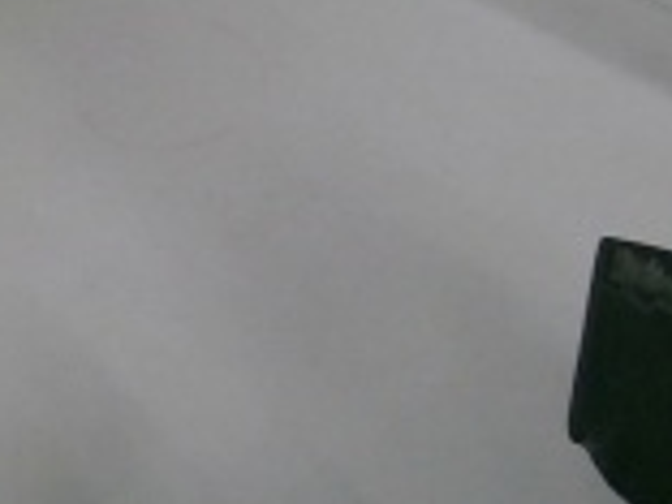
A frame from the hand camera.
Length of the straight line joining the surface at 19,140 and the surface at 196,424?
(a) 0.072 m
(b) 0.118 m
Answer:
a
Let me know the depth of the surface at 316,19.
(a) 0.307 m
(b) 0.200 m
Answer:
b
The surface at 562,127 closer than 0.12 m to the lens?
(a) Yes
(b) No
Answer:
b
How far would I have to move to get from the surface at 118,234 to the surface at 562,127 in a straight line?
(a) 0.166 m
(b) 0.084 m
Answer:
b
What is the distance between the camera and the surface at 308,114?
(a) 0.183 m
(b) 0.088 m
(c) 0.127 m
Answer:
a
Measure the straight-line distance from the surface at 308,114 to the surface at 105,191.
(a) 0.163 m
(b) 0.042 m
(c) 0.083 m
(d) 0.322 m
Answer:
b
What depth would a depth sensor at the camera report for the surface at 196,424?
(a) 0.070 m
(b) 0.286 m
(c) 0.142 m
Answer:
c
Could you check if the surface at 19,140 is closer to the camera than 0.11 m?
(a) No
(b) Yes
Answer:
a
